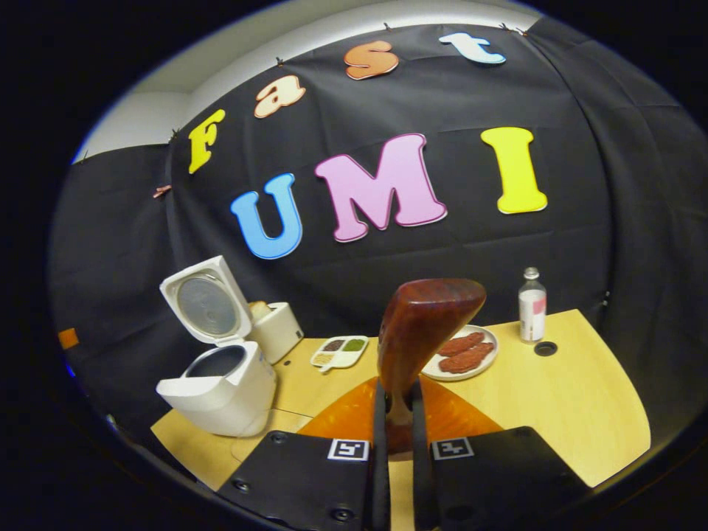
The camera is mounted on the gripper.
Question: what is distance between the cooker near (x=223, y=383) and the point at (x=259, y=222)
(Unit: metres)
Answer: 0.690 m

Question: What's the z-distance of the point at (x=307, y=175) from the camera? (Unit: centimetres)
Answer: 73.6 cm

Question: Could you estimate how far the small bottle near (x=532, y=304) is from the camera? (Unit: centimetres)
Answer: 35.8 cm

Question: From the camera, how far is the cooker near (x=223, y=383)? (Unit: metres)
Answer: 0.337 m

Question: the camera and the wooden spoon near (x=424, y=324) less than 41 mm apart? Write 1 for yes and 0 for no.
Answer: 0

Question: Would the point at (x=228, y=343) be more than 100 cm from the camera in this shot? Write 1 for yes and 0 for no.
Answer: 0

